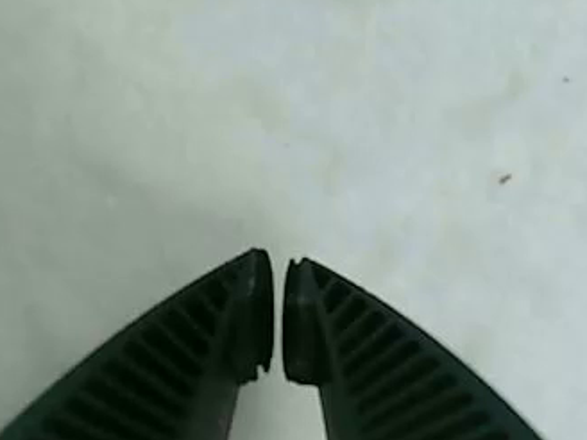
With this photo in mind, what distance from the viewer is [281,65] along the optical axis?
160mm

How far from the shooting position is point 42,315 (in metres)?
0.16

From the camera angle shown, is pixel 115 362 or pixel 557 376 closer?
pixel 115 362

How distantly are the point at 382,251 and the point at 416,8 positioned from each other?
0.05 meters

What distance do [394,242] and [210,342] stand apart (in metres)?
0.06

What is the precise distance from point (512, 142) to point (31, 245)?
96 millimetres

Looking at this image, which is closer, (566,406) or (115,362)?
(115,362)

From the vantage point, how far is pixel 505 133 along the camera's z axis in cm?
15.8

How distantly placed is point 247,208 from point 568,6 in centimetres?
7.6

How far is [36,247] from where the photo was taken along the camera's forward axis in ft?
0.52

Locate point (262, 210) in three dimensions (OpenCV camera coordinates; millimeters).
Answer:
(-6, -2, 158)

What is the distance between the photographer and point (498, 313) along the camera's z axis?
6.08 inches

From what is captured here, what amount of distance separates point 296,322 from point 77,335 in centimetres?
5.1

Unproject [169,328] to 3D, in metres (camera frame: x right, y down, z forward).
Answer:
(-0.017, 0.015, 0.116)

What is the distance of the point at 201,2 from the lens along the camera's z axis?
0.16 m

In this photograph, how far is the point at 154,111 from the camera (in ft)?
0.53

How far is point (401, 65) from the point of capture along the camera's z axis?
6.29 inches

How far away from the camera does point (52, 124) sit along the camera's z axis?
0.527 ft

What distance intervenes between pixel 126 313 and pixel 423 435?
0.08 meters

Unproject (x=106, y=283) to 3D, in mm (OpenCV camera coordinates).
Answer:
(-36, 12, 158)

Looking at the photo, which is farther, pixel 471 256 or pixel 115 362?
pixel 471 256
